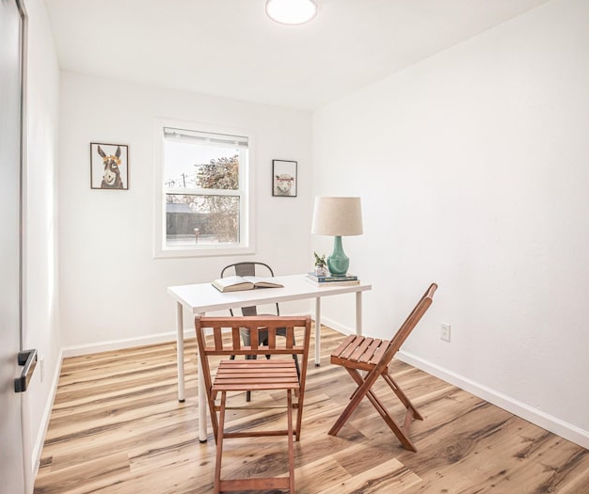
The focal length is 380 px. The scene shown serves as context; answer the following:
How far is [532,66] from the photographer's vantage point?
7.36 ft

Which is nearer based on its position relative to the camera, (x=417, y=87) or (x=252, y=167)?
(x=417, y=87)

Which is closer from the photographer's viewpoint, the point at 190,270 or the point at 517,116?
the point at 517,116

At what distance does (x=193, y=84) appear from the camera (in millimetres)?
3431

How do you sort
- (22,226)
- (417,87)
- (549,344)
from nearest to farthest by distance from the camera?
(22,226) < (549,344) < (417,87)

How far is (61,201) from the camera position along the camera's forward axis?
3.17m

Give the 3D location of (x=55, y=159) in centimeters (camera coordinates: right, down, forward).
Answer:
(-183, -67, 292)

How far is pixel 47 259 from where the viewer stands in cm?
244

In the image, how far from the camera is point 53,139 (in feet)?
8.96

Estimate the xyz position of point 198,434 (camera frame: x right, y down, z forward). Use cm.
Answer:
(-53, 103, 211)

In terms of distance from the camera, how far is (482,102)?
99.3 inches

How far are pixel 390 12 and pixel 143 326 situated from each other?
319 centimetres

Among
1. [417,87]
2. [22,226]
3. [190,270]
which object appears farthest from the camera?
[190,270]

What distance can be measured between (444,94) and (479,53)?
33 cm

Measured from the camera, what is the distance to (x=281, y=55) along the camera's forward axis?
2.84 meters

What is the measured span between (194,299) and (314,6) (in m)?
1.81

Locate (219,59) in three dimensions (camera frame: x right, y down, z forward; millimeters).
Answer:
(-574, -1435, 2916)

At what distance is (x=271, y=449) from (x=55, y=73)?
3.05 metres

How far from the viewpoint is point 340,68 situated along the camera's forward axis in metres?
3.09

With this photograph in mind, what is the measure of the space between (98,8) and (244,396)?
2.58 m

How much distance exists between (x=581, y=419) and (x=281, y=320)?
1.76 metres

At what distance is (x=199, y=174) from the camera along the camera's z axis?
3849 mm

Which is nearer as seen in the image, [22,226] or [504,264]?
[22,226]
